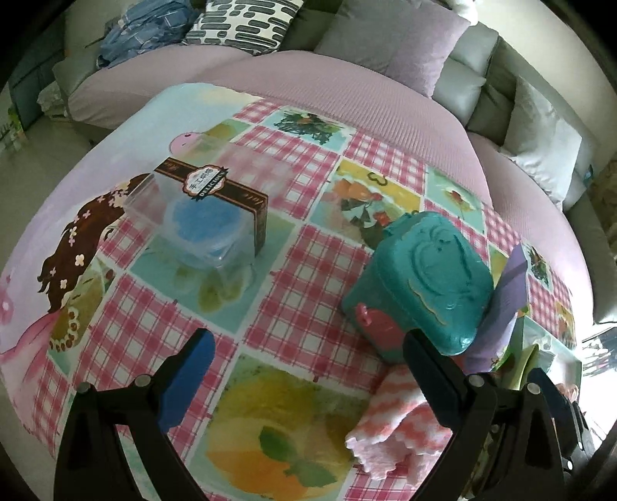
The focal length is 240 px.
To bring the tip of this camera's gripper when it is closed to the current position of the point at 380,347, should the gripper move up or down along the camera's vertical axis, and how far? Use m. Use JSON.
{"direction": "down", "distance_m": 0.026}

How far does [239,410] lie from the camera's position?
14.0cm

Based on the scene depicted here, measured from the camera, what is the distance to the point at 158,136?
238mm

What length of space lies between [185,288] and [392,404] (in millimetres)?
176

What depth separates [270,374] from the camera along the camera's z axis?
0.512ft

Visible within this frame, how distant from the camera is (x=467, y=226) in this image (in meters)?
0.277

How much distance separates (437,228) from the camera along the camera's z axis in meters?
0.133

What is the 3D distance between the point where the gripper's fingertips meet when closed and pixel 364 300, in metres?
0.042

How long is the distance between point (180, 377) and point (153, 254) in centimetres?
14.5

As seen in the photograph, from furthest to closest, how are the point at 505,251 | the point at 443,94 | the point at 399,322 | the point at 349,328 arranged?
the point at 443,94 > the point at 505,251 > the point at 349,328 > the point at 399,322

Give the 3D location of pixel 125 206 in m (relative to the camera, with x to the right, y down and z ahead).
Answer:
(-0.126, -0.041, 0.125)

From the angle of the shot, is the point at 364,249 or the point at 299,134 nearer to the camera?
the point at 364,249

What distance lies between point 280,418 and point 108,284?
7.11 inches

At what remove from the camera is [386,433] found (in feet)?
0.390

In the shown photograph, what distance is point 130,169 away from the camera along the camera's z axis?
0.206 m

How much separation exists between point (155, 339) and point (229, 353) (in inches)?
2.39

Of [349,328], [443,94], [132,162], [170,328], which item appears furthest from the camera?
[443,94]

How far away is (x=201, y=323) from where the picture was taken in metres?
0.162

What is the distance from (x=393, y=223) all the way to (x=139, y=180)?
0.256 m

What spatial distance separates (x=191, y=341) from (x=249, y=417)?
87 mm

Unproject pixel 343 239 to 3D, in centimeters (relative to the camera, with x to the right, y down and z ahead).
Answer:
(3.4, -2.4, 22.2)

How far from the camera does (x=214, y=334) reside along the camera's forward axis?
0.160 meters

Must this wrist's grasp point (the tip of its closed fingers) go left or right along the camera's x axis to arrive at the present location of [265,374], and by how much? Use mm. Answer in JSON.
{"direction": "left", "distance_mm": 30}

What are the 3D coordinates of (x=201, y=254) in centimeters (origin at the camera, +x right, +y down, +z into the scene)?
(-6.8, -0.7, 14.1)

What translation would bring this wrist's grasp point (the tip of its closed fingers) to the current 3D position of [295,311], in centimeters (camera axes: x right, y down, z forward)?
(-0.9, 0.1, 5.2)

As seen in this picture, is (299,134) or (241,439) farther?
(299,134)

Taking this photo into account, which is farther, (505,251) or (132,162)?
(505,251)
